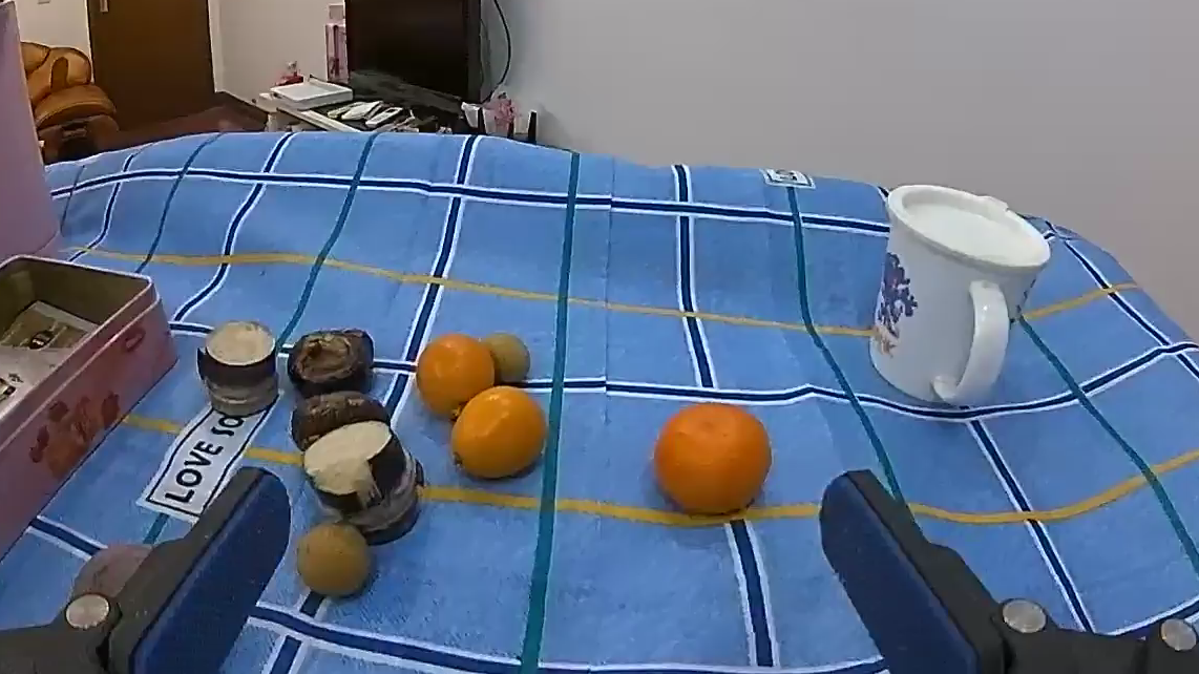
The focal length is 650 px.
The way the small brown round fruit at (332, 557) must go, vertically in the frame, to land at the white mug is up.
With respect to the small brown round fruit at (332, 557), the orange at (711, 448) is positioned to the right in the frame.
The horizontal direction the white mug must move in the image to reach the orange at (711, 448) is left.
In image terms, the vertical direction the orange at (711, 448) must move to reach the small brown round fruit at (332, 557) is down.
